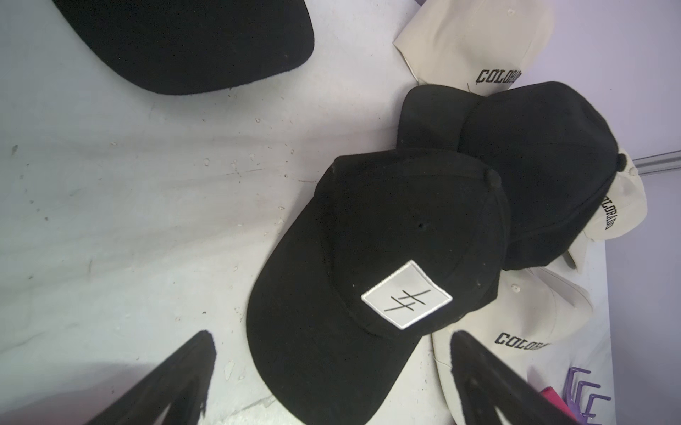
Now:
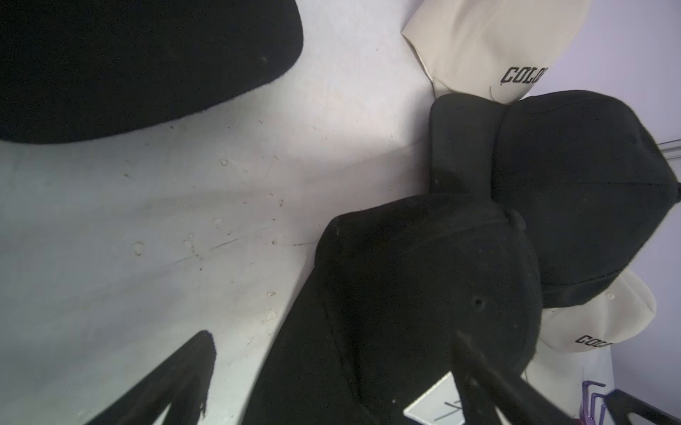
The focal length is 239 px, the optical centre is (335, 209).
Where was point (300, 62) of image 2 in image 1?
[311, 61]
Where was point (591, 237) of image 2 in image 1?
[529, 196]
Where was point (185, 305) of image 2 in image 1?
[229, 201]
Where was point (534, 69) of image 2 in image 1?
[503, 71]
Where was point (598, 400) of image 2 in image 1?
[586, 388]
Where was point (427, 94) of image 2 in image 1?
[413, 89]
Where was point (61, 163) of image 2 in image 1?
[172, 109]
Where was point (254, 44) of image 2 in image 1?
[281, 47]
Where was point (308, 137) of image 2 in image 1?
[313, 111]
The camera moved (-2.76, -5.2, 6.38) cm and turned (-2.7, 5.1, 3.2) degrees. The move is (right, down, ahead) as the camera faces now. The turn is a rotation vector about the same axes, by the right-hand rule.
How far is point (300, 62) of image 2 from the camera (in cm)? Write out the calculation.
Same point in image 1: (311, 61)
Lens distortion: small, but non-square pixels can throw off triangulation
Depth ≈ 16.0 cm
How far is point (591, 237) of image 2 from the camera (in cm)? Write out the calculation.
Same point in image 1: (529, 196)
Lens distortion: small
Without the rotation = (529, 196) rotated by (2.7, -5.1, -3.2) degrees = (496, 176)
Disparity in x = 496 − 591 = -95 px
Pixels from centre = 496 − 335 = 161 px
Depth = (focal length × move right − pixels from centre × move ahead) / disparity = (239 × (-2.76) − 161 × 6.38) / (-95) = (-659.64 − 1027.18) / (-95) = -1686.82 / (-95) = 17.8 cm
